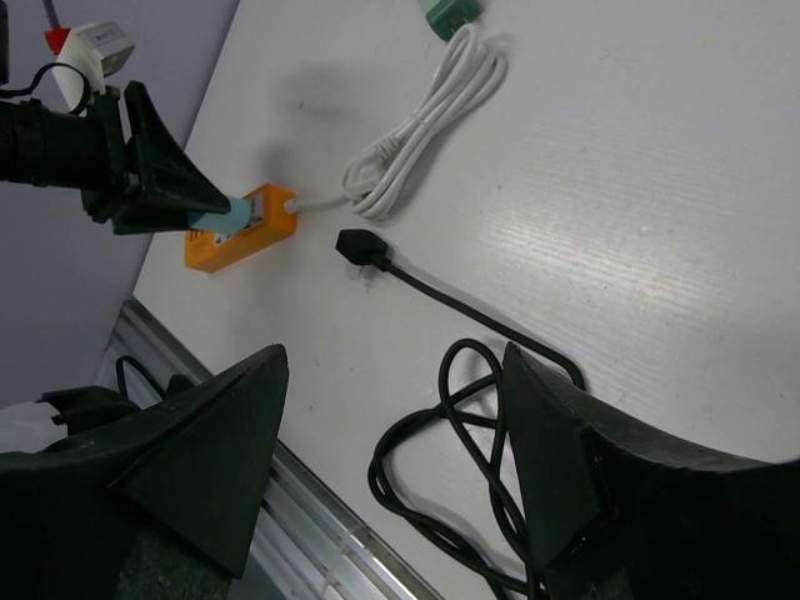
<question>If the photo is flipped horizontally, on which side of the orange power strip at (209, 253) would the green plug adapter at (451, 21) appear: right or left?</question>
<answer>left</answer>
<question>To crop this photo so the green plug adapter at (451, 21) is cut out but the orange power strip at (209, 253) stays in, which side should be trimmed: right or left?</question>
<answer>right</answer>
